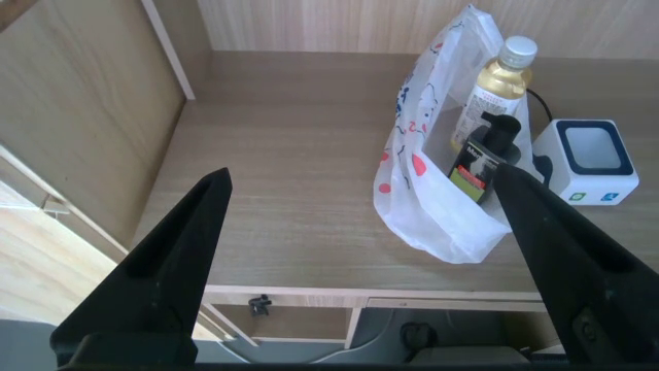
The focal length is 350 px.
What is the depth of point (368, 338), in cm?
101.3
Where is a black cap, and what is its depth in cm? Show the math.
Position in the image: (507, 127)
Edge pixels: (485, 146), (506, 114)
Span in the image = sqrt((506 - 485)**2 + (146 - 114)**2) = 38 px
Actual span ~ 4.0 cm
Distance from the camera = focal length * actual span / span in the image = 350 * 4.0 / 38 = 36.8 cm
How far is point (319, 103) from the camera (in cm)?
58.2
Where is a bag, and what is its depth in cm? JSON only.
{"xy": [449, 227], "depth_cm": 38.3}
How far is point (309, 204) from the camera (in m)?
0.47
